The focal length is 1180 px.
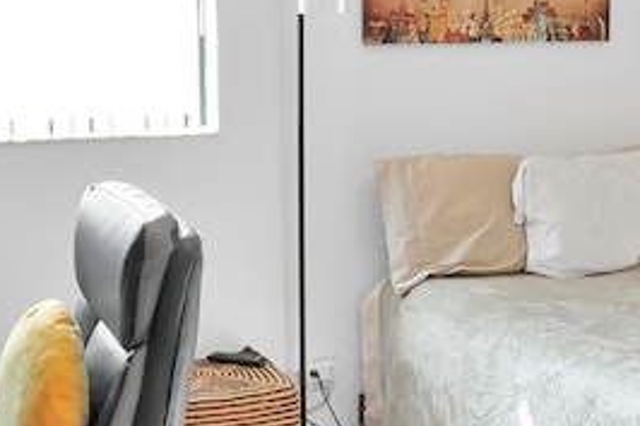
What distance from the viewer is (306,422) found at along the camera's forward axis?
149 inches

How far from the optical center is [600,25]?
13.0 ft

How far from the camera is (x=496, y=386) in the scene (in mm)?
3028

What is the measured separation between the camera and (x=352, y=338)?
3.78 meters

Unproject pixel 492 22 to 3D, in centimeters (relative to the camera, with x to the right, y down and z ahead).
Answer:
(57, -62, 382)

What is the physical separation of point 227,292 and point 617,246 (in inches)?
47.4

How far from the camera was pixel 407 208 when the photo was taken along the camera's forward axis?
11.8 ft

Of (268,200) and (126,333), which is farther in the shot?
(268,200)

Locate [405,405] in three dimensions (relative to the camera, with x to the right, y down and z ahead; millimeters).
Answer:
(254, 567, 3503)

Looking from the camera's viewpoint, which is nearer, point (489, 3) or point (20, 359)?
point (20, 359)

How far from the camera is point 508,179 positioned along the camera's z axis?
3.67 metres

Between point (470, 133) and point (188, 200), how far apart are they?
0.96 m

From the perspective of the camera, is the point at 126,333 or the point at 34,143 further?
the point at 34,143

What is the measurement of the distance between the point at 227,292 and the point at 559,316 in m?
1.06

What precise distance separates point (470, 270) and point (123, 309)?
175 centimetres

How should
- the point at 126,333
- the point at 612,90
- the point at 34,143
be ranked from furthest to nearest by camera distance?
the point at 612,90
the point at 34,143
the point at 126,333

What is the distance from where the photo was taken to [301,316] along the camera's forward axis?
11.7 feet

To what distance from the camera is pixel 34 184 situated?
3.40 meters

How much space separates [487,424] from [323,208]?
0.94 m

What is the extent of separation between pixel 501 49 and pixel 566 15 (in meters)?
0.27

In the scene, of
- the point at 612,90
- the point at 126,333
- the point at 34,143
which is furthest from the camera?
the point at 612,90

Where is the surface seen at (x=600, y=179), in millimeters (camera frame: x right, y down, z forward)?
(884, -106, 3674)

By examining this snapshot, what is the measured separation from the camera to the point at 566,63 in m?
3.96
